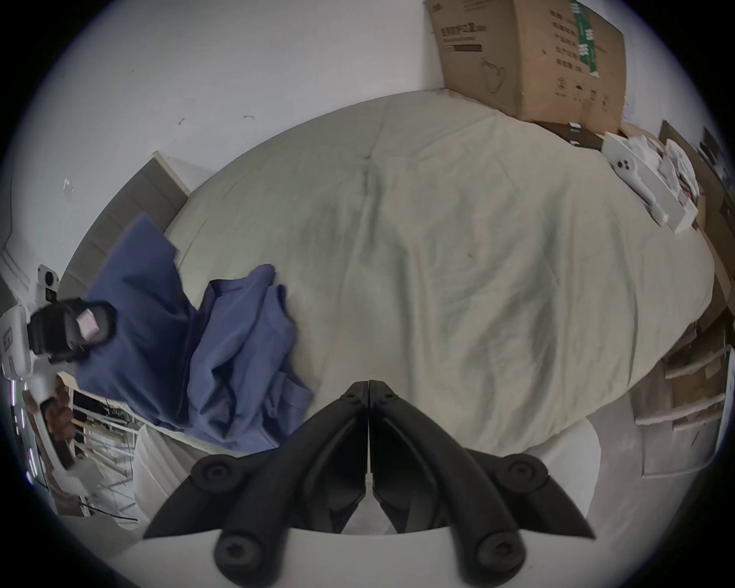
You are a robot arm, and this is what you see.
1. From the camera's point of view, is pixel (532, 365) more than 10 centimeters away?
yes
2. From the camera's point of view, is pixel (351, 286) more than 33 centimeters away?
no
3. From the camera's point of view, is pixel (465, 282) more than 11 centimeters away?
yes
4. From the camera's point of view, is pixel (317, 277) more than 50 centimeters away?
no
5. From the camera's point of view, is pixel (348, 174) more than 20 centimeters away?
yes
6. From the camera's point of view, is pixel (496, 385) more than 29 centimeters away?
no
